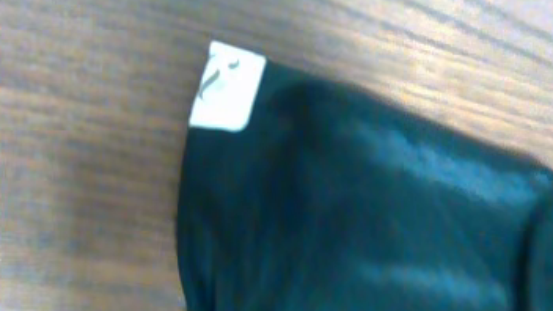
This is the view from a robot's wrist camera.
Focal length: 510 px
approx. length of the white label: 3.0 centimetres
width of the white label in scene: 1.9 centimetres
